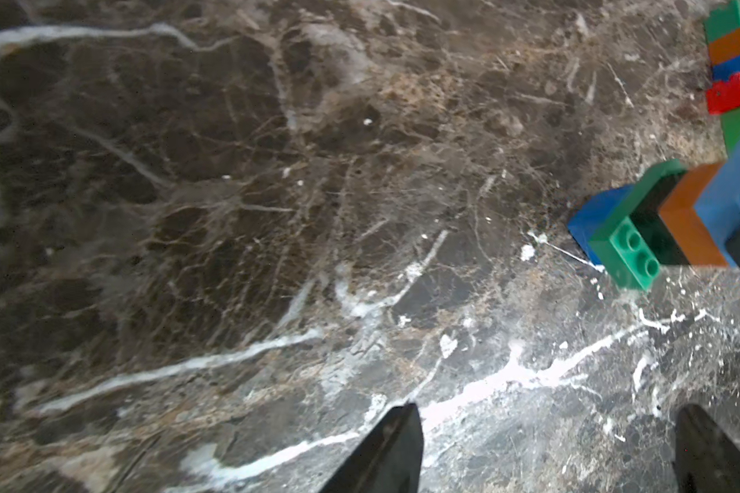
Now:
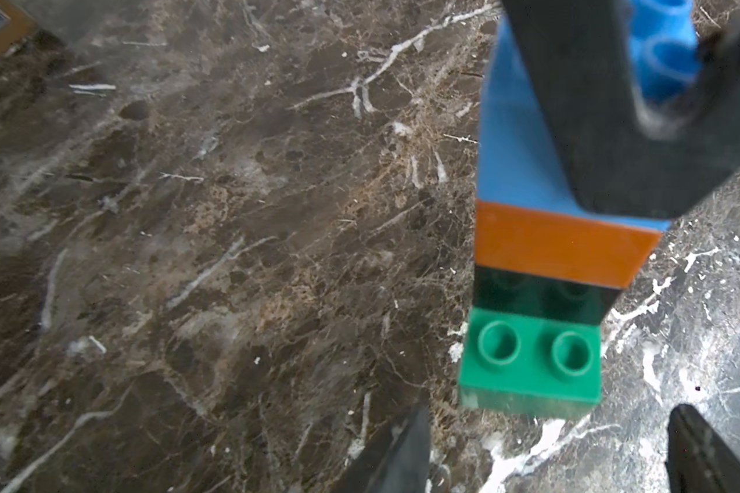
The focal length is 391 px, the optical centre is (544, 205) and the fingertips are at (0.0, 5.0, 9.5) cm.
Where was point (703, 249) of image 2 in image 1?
[712, 312]
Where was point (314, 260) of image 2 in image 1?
[460, 74]
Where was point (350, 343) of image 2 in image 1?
[453, 175]
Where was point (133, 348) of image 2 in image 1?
[251, 2]
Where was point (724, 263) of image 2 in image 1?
[717, 333]
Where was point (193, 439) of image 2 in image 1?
[271, 146]
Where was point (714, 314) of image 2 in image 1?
[694, 363]
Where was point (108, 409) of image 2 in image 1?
[197, 43]
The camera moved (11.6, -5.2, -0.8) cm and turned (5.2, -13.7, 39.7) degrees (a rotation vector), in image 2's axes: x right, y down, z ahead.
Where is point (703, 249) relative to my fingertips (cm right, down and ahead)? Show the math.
In image 1: (712, 312)
Lens distortion: small
Without the rotation = (712, 312) rotated by (-5.2, 13.7, -39.7) degrees = (886, 176)
Shift in x = 886 - 703 = 183 px
Pixels from centre = 886 - 544 = 342 px
Depth = (focal length × move right - pixels from centre × move ahead) / shift = (391 × 11.6 - 342 × (-0.8)) / 183 = (4535.6 - (-273.6)) / 183 = 4809.2 / 183 = 26.3 cm
Right of the camera ≈ 10.7 cm
Down from the camera ≈ 2.8 cm
From the fingertips = (right, down, depth) - fingertips = (10.7, 2.8, 26.3) - (0.0, 5.0, 9.5) = (10.7, -2.2, 16.8) cm
Between the fingers? no
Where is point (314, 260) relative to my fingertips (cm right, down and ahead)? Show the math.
In image 1: (460, 74)
Lens distortion: small
Without the rotation = (460, 74) rotated by (-5.2, 13.7, -39.7) degrees = (500, 163)
Shift in x = 500 - 314 = 186 px
Pixels from centre = 500 - 544 = -44 px
Depth = (focal length × move right - pixels from centre × move ahead) / shift = (391 × 11.6 - (-44) × (-0.8)) / 186 = (4535.6 - 35.2) / 186 = 4500.4 / 186 = 24.2 cm
Right of the camera ≈ -14.2 cm
Down from the camera ≈ 3.2 cm
From the fingertips = (right, down, depth) - fingertips = (-14.2, 3.2, 24.2) - (0.0, 5.0, 9.5) = (-14.2, -1.8, 14.7) cm
Between the fingers? no
